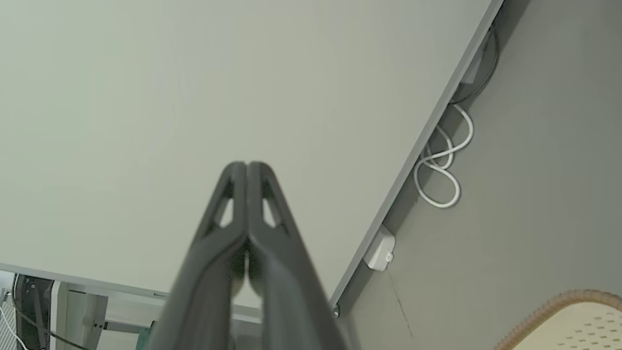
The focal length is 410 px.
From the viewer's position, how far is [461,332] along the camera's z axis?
736mm

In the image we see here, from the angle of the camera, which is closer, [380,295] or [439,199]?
[439,199]

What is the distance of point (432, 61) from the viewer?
753 mm

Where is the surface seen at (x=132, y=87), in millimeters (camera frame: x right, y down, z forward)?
(-314, -152, 670)

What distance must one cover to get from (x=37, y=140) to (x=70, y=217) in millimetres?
188

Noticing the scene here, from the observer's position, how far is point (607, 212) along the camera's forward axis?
55.1 centimetres

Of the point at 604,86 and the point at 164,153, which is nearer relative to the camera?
the point at 604,86

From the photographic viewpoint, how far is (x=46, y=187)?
74.4 centimetres

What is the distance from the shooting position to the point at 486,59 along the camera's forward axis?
0.80 metres

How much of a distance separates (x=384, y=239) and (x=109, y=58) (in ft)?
2.30

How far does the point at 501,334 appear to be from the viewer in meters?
0.66

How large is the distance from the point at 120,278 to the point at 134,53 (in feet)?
1.79

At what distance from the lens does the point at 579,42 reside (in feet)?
2.06

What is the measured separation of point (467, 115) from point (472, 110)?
0.051ft

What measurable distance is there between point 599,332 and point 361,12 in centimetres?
52.6

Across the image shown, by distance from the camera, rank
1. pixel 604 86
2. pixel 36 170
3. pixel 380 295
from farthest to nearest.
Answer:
pixel 380 295, pixel 36 170, pixel 604 86

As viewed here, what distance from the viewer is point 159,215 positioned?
83.0cm

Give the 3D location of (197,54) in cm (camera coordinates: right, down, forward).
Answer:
(-19.4, -20.5, 66.2)

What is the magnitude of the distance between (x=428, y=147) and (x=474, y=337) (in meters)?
0.38

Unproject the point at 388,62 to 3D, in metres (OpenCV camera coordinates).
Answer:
(0.134, -0.199, 0.739)

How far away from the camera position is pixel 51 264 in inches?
33.59

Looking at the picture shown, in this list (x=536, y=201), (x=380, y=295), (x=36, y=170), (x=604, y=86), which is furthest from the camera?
(x=380, y=295)
